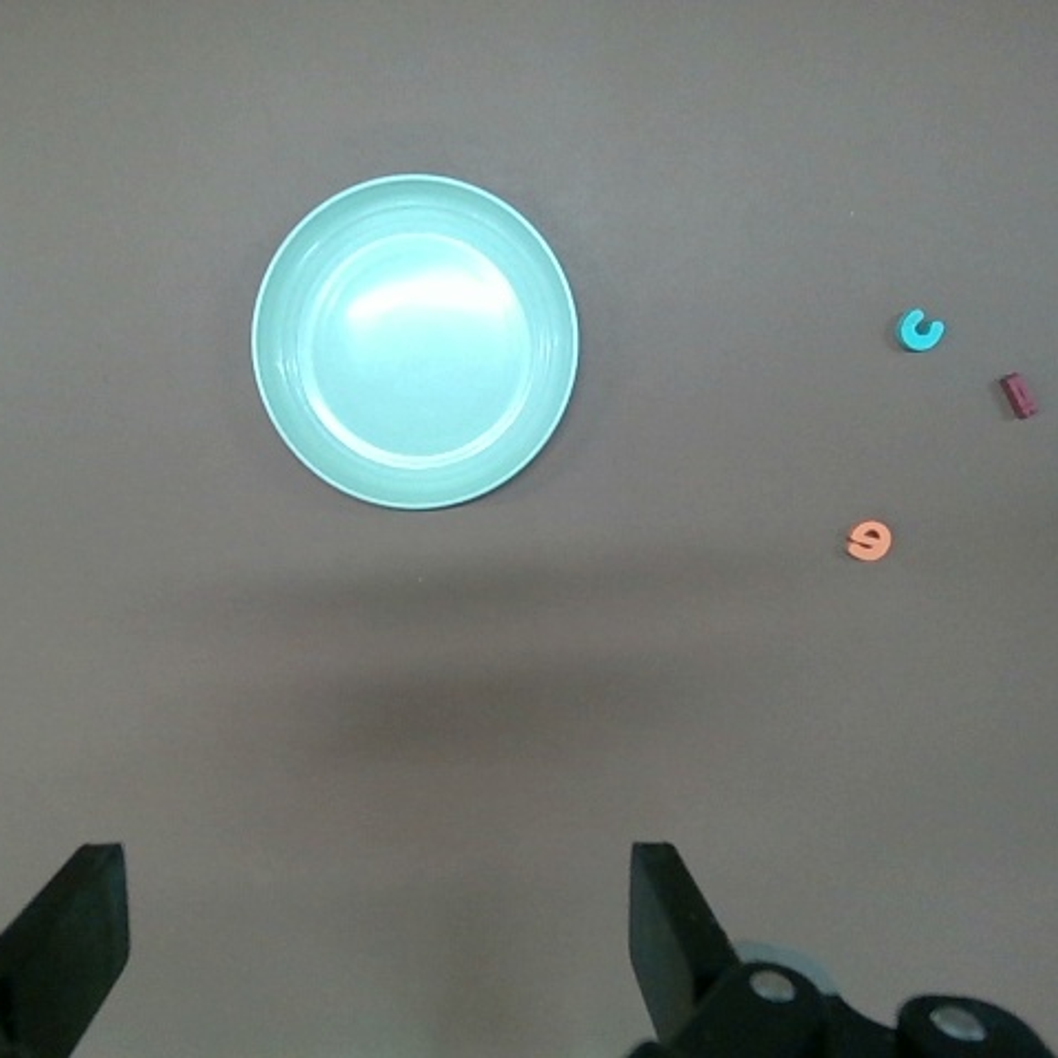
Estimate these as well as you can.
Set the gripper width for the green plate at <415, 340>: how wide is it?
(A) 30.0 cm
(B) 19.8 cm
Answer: (B)
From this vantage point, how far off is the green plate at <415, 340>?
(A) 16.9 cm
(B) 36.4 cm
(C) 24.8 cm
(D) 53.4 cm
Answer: (D)
